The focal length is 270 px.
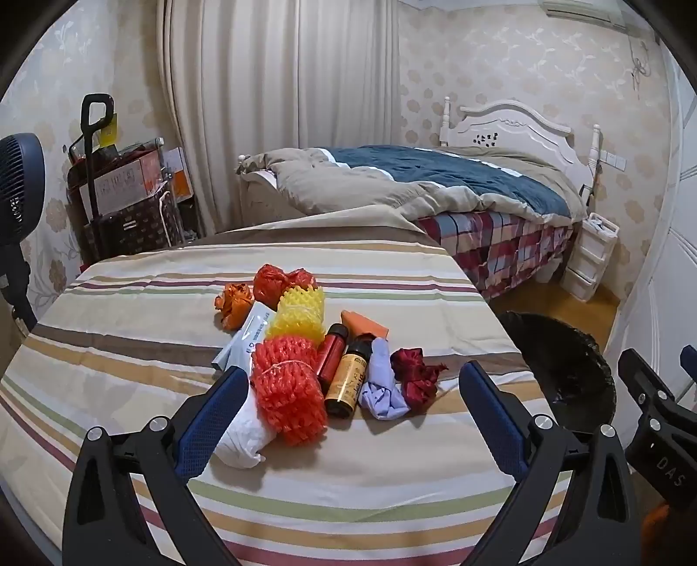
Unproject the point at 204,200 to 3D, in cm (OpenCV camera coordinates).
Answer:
(-107.7, -68.3, 168.7)

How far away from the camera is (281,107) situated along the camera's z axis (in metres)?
1.63

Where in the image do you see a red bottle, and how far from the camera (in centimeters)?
(331, 355), 22.4 centimeters

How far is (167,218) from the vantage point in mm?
1004

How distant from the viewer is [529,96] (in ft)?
4.54

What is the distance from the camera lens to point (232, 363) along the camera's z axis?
212 mm

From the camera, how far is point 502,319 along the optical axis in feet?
1.28

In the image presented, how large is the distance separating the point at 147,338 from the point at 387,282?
1.043ft

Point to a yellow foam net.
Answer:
(299, 316)

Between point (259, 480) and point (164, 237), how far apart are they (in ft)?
3.82

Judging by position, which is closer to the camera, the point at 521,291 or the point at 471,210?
the point at 471,210

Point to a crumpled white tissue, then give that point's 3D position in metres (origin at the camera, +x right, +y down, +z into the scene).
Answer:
(242,440), at (-0.067, 0.093, 0.140)

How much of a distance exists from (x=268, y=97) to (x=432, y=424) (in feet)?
7.09

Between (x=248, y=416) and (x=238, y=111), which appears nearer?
(x=248, y=416)

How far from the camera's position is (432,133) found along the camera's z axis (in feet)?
7.67

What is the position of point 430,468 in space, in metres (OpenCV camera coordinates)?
(0.058, 0.127, 0.156)

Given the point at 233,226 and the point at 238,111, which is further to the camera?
the point at 233,226

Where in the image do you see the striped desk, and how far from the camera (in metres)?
[131, 348], 0.233 metres

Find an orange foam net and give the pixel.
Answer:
(288, 392)

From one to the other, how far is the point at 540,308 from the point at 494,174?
828 mm

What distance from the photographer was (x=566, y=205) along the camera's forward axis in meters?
1.09

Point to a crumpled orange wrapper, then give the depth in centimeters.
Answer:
(233, 305), 25.9 centimeters

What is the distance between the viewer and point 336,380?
20.1 centimetres
